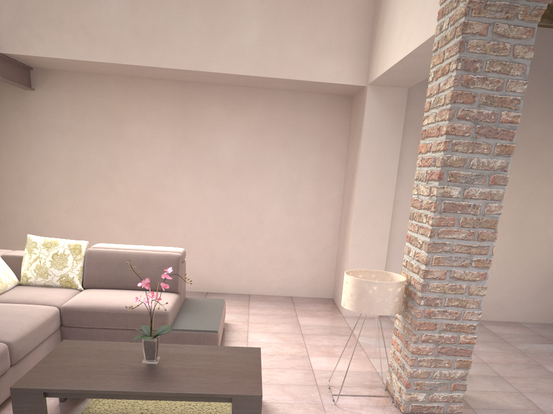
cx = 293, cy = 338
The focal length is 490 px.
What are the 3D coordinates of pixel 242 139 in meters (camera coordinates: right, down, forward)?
(-0.55, -2.15, 5.31)

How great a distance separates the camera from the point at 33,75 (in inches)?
196

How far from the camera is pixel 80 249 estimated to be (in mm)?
4075

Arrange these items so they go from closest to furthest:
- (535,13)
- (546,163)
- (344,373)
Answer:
(535,13)
(344,373)
(546,163)

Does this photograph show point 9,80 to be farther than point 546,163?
No

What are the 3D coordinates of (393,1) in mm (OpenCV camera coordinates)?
(776, -2591, 3766)

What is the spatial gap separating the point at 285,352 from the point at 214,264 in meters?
2.13

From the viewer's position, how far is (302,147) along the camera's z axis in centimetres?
538

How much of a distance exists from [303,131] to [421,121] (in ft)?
4.21

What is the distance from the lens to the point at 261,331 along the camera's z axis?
4.53 m

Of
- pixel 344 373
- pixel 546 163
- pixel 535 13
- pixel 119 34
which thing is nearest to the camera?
pixel 535 13

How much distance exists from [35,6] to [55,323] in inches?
114

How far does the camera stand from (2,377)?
2773 mm

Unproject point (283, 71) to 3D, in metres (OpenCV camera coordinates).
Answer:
(-0.09, -2.46, 4.52)

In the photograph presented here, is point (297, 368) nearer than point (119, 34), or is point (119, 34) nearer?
point (297, 368)

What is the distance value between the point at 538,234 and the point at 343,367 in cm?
293

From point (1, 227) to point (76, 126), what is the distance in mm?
1405

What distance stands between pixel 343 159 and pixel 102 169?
8.62 feet

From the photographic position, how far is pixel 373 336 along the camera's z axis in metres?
4.63

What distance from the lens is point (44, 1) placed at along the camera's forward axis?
4208 millimetres

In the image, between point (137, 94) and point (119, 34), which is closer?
point (119, 34)

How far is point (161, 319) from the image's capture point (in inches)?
143

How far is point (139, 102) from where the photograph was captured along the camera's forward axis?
512cm
